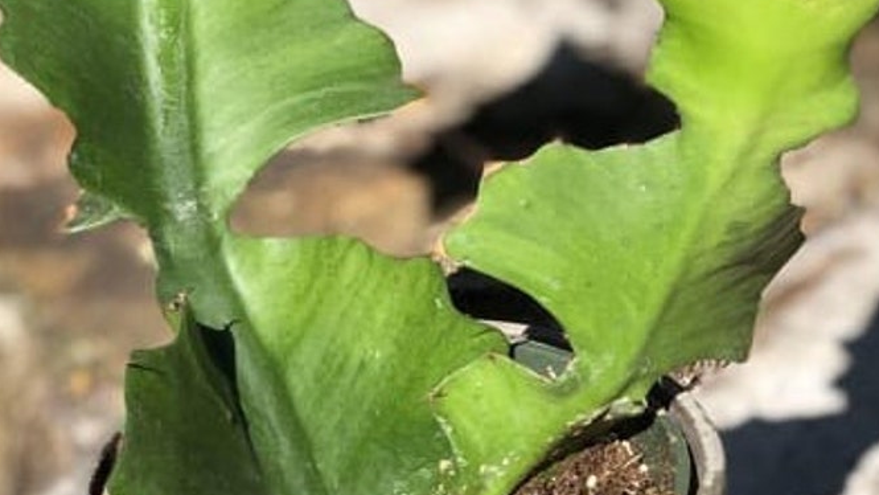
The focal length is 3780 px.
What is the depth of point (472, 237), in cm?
70.9
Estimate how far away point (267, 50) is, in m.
0.728
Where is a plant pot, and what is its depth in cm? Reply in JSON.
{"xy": [654, 446], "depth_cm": 73.2}
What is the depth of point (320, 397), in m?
0.724
